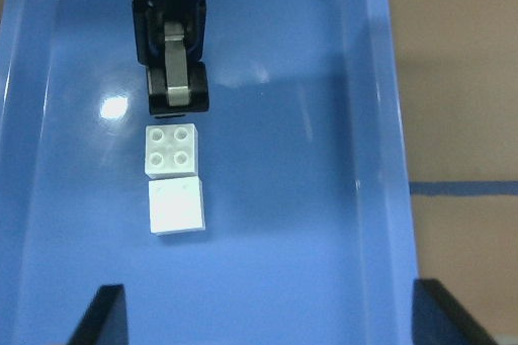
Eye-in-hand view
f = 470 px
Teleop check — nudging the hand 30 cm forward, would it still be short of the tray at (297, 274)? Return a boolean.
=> false
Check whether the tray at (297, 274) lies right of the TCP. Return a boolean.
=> true
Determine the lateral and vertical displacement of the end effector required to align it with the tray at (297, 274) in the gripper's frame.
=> right by 2.9 cm and down by 5.0 cm
